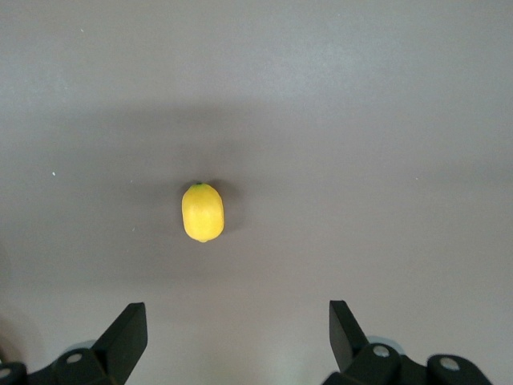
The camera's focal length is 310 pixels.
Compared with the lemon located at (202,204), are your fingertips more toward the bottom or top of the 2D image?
bottom
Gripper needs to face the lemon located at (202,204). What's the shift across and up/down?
66 mm to the left; 13 mm up
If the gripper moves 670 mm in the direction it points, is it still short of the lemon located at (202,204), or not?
no
